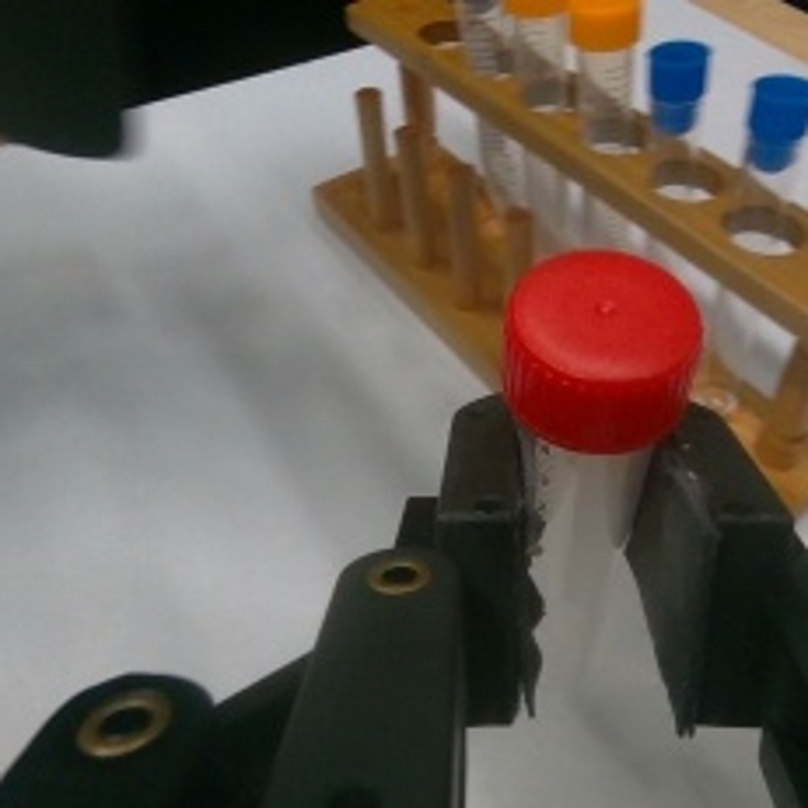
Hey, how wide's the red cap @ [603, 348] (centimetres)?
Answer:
I'd say 1.7 centimetres.
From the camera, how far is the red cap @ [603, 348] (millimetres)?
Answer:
Estimated at 65 millimetres.
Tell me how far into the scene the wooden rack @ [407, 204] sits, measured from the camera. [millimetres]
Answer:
I'd estimate 281 millimetres.
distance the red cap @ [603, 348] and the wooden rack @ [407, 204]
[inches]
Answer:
Best guess: 9.1 inches.
